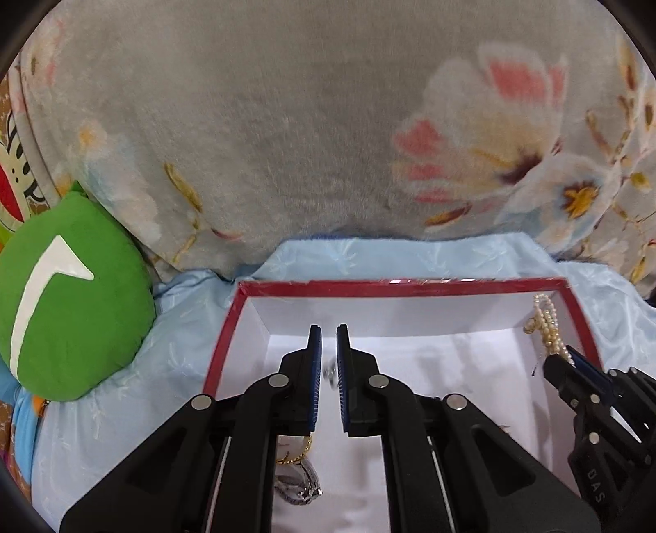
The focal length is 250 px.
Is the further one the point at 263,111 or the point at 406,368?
the point at 406,368

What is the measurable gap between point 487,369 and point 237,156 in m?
0.330

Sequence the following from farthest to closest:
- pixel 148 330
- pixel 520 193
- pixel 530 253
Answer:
pixel 148 330, pixel 530 253, pixel 520 193

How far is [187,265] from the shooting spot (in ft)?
1.098

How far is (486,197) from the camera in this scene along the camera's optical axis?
0.225m

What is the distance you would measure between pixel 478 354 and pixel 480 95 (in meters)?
0.251

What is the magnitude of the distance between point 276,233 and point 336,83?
18.2 centimetres

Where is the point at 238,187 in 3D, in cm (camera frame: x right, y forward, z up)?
(-9.2, 23.7, 8.1)

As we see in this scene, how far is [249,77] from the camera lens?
151 millimetres

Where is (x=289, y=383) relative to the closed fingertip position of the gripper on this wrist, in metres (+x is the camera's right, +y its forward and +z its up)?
(-0.012, -0.058, -0.002)

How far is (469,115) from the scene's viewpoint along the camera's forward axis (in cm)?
15.8

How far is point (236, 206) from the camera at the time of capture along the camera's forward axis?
254 millimetres

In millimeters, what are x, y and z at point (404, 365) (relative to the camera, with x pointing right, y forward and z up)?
(77, 231, -99)

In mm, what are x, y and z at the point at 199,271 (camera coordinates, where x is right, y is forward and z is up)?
(-194, 346, -7)

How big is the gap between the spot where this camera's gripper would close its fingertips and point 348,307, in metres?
0.090

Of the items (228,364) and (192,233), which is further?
(192,233)

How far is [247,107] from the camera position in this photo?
6.79 inches

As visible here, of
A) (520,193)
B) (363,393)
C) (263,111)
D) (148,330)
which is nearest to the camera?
(363,393)

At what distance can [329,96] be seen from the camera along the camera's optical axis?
0.166 metres

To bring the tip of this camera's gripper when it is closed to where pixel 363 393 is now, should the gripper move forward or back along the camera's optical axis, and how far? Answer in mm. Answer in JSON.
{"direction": "back", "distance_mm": 57}

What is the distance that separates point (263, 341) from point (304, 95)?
233 mm

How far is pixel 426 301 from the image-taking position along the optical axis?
8.10 inches

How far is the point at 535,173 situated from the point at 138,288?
513 millimetres

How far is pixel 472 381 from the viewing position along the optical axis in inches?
8.15

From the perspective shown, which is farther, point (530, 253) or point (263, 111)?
point (530, 253)

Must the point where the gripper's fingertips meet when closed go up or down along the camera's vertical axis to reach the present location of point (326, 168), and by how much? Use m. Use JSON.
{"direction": "up", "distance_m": 0.127}

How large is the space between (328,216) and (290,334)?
5.35 inches
